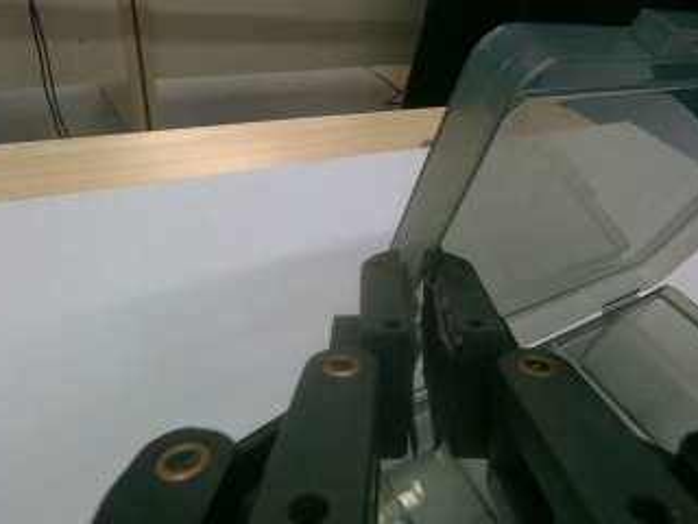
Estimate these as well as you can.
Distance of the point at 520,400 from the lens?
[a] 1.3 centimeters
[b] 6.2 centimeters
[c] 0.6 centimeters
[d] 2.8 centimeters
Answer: b
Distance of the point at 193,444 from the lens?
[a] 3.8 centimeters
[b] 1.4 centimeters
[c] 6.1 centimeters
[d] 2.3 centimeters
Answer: c
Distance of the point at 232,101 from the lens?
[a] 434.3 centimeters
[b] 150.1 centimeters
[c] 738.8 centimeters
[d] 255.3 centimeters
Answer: b
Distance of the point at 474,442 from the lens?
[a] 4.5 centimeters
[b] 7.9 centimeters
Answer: b
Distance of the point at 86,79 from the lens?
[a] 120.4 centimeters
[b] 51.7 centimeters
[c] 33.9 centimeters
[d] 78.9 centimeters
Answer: a
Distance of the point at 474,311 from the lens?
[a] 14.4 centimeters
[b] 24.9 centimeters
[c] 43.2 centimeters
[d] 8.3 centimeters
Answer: d
